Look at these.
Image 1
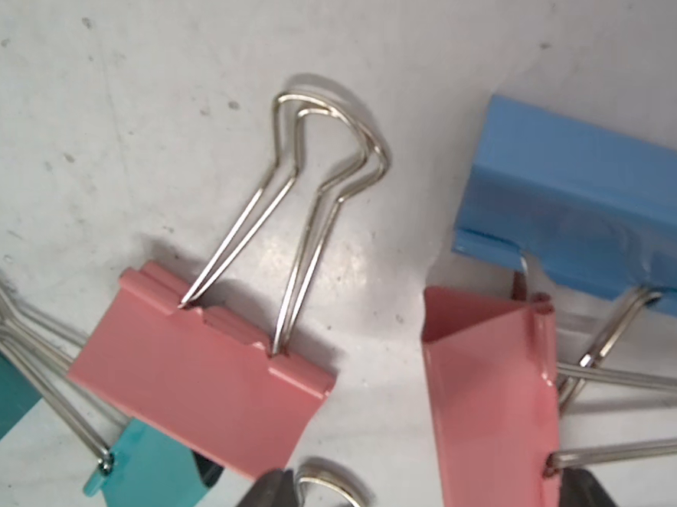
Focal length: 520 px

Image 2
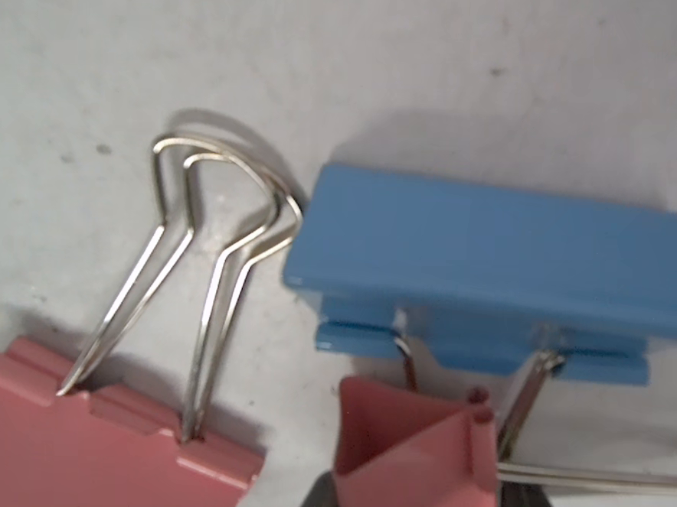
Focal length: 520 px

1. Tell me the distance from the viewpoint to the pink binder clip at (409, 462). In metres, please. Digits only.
0.081
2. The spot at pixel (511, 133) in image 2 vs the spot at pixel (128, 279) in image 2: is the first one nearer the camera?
yes
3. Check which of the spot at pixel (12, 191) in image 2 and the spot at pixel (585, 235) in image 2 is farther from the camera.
spot at pixel (12, 191) in image 2
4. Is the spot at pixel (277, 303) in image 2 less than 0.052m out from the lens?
no
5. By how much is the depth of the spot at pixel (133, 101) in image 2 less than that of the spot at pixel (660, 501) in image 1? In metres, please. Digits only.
0.035
